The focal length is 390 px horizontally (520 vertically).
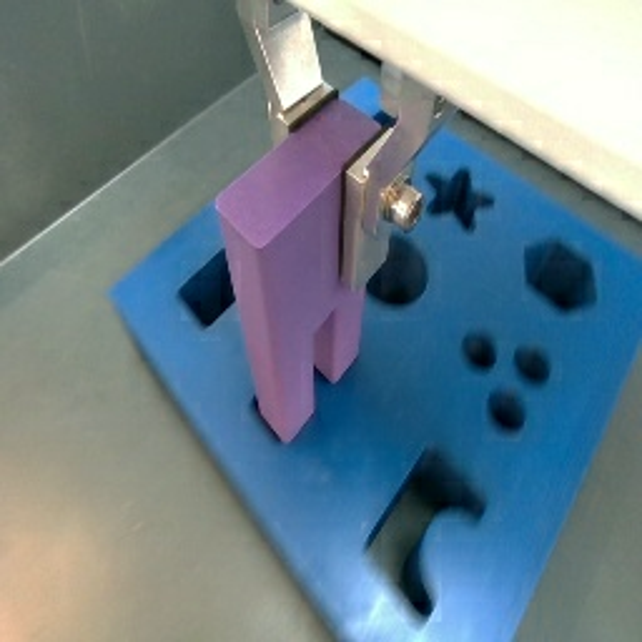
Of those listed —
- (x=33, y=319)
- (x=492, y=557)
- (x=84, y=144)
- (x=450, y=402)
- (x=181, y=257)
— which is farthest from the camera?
(x=84, y=144)

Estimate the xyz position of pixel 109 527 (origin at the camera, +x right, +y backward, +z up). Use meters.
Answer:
(-0.112, -0.212, -0.085)

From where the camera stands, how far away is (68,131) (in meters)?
0.302

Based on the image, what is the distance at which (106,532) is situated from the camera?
0.211 metres

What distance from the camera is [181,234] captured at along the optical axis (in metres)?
0.238

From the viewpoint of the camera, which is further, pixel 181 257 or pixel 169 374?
pixel 181 257

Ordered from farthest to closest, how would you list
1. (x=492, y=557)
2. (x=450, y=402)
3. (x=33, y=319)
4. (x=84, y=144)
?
(x=84, y=144) > (x=33, y=319) > (x=450, y=402) > (x=492, y=557)

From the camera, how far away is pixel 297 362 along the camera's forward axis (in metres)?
0.156

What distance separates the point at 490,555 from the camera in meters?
0.159

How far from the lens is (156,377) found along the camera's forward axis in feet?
0.824

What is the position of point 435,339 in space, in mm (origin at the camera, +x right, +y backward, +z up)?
(63, -203, -7)

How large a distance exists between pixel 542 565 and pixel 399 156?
5.43 inches

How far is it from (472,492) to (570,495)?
0.041 meters

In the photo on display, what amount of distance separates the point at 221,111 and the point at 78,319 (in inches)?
7.80

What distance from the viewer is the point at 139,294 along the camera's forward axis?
218 millimetres

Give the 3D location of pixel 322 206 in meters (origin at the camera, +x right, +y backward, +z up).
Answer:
(0.003, -0.121, 0.026)

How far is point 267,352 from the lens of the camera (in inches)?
5.60

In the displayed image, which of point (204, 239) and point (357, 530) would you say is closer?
point (357, 530)

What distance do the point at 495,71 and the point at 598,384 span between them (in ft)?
0.577

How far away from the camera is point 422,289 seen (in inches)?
9.08

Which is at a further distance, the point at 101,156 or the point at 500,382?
the point at 101,156

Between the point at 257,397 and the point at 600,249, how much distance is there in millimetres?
209

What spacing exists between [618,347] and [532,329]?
4.2 cm
